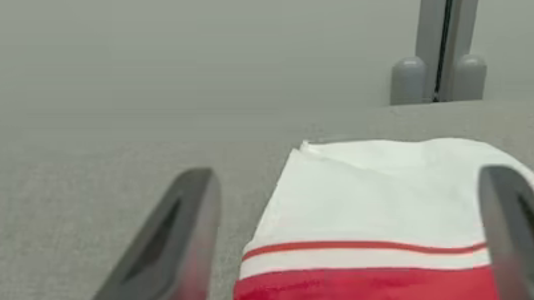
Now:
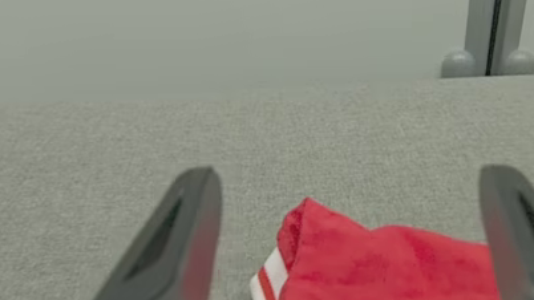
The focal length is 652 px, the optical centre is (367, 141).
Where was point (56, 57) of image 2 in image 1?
out of view
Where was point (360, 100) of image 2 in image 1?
[311, 142]
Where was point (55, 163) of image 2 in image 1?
out of view
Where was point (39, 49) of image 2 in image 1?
out of view
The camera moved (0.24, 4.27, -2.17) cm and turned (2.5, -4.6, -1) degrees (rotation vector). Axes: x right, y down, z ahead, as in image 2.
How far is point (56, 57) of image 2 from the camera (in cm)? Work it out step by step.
In image 1: out of view, so can't triangulate
Depth by eye: about 71.9 cm
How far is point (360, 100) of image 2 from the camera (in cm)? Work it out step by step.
In image 1: (311, 142)
Lens distortion: small
Corrected for the turn = (311, 142) rotated by (-2.5, 4.6, 1) degrees = (363, 170)
Shift in y = 170 - 100 = 70 px
Pixels from centre = 170 - 141 = 29 px
Depth = (focal length * move down - pixels from centre * move ahead) / shift = (652 * 4.27 - 29 * (-2.17)) / 70 = (2784.04 - (-62.93)) / 70 = 2846.97 / 70 = 40.7 cm
